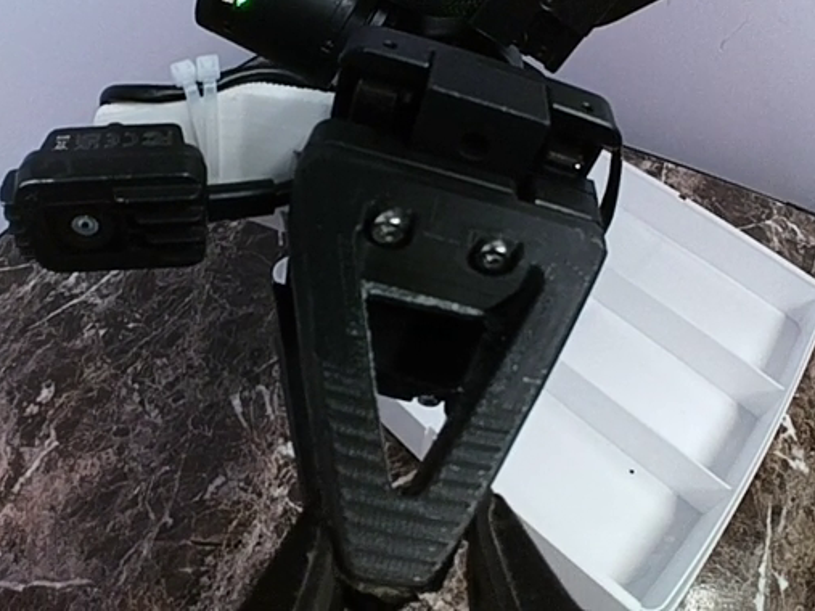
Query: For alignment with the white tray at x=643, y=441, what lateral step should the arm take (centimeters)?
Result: Right 12.6 centimeters.
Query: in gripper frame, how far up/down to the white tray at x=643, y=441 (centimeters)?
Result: Down 11.5 centimeters.
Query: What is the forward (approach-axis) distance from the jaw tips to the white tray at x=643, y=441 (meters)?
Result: 0.122 meters.
